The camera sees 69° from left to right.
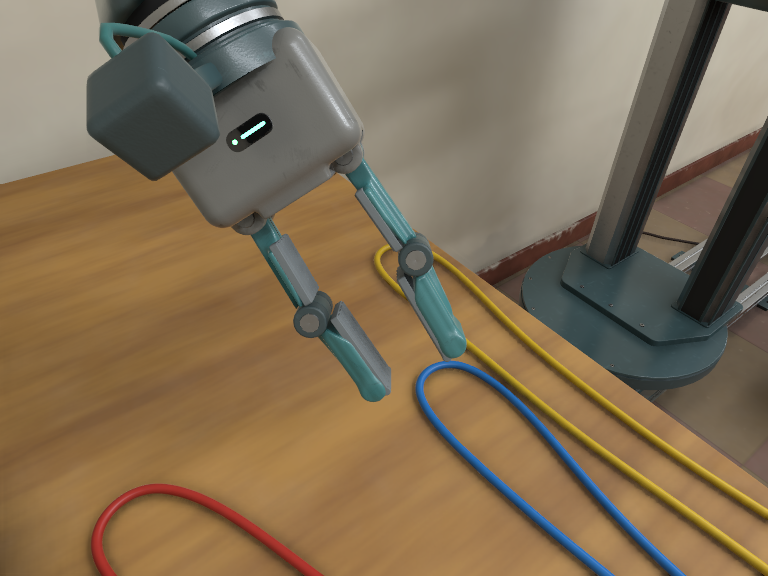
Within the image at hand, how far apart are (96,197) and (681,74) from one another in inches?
39.00

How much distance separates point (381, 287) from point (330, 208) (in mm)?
141

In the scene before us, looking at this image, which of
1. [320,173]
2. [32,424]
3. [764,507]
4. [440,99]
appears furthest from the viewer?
[440,99]

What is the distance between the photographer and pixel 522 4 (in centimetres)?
111.9

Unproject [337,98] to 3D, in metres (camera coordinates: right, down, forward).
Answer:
(-0.017, -0.070, 0.206)

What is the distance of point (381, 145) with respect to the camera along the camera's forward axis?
3.575 feet

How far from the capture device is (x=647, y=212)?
4.132 feet

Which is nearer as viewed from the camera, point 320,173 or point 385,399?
point 320,173

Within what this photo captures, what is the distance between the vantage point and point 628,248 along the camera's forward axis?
1301mm

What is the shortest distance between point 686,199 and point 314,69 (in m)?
2.175

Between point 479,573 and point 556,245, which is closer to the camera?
point 479,573

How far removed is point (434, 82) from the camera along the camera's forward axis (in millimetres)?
1086

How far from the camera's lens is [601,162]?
1668mm

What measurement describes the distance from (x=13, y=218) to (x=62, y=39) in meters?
0.257

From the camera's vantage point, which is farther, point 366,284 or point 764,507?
point 366,284

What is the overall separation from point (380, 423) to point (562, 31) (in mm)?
1153

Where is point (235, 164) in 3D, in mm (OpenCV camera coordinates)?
(-56, -47, 210)

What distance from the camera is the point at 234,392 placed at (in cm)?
40.6

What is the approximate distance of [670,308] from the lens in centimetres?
119.7

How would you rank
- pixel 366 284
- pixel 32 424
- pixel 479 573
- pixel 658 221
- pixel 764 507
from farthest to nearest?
pixel 658 221
pixel 366 284
pixel 32 424
pixel 764 507
pixel 479 573

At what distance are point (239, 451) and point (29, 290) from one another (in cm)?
26.7

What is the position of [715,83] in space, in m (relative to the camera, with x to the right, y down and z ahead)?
(1.108, -0.684, 1.855)

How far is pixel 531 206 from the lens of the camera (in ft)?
5.108
